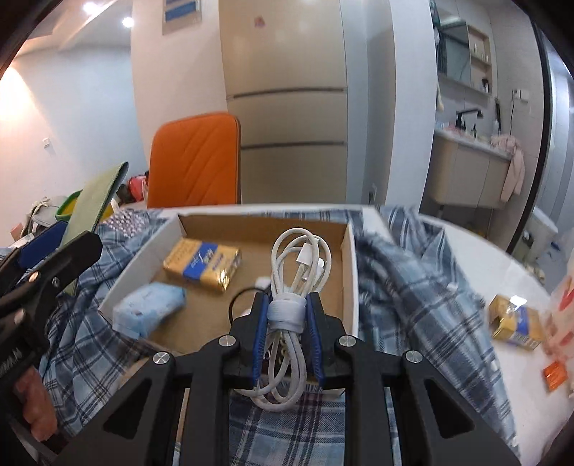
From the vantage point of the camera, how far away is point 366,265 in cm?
23.4

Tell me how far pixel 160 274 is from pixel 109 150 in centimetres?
304.1

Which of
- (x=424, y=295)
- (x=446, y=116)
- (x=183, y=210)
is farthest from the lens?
(x=446, y=116)

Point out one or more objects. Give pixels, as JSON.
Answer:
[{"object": "coiled white cable", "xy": [298, 272]}]

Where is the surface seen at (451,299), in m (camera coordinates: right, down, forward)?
(0.163, 0.057, 0.168)

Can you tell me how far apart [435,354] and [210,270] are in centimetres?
23.4

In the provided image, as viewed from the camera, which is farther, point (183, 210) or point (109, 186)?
point (183, 210)

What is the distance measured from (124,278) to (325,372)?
0.779 ft

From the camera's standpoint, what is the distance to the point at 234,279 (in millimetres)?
244

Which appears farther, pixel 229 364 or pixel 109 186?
pixel 109 186

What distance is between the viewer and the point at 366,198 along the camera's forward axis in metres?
1.471

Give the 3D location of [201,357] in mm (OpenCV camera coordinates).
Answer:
(-30, 41, 66)

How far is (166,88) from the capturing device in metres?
1.110

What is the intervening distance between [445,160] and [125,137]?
3.510 metres

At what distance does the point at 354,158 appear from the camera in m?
1.429

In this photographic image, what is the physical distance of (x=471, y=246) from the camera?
0.878ft

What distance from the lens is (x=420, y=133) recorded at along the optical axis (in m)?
0.863

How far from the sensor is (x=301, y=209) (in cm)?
37.9
